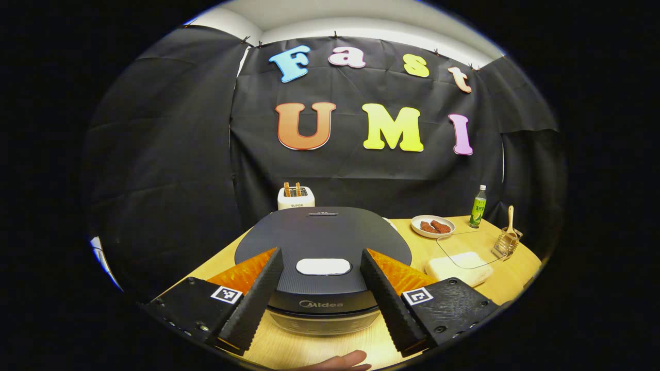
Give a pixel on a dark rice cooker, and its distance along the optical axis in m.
(322, 242), 0.19 m
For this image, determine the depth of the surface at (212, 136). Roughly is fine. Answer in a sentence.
The depth at the surface at (212, 136) is 0.65 m.
